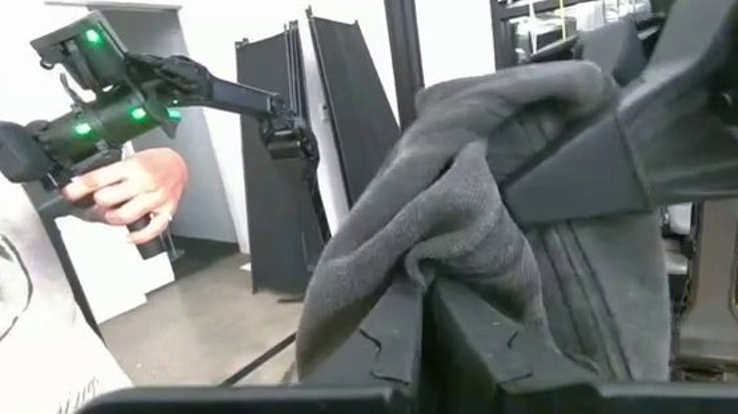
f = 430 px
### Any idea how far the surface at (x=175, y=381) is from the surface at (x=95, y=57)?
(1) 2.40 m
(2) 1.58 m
(1) 2.40 m

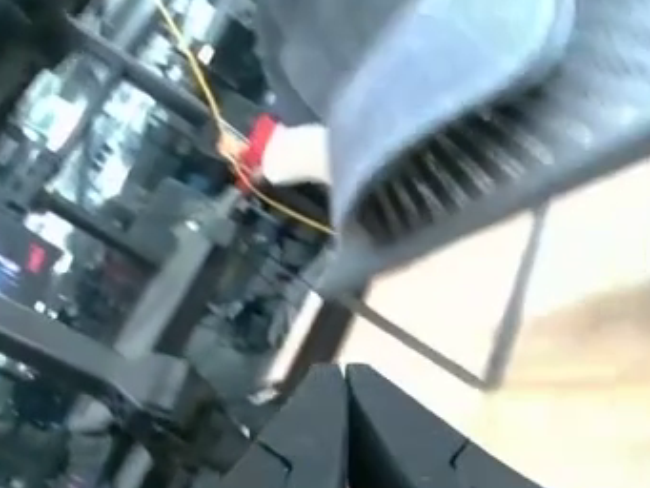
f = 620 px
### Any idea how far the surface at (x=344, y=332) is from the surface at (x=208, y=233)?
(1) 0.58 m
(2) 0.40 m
(2) 0.40 m

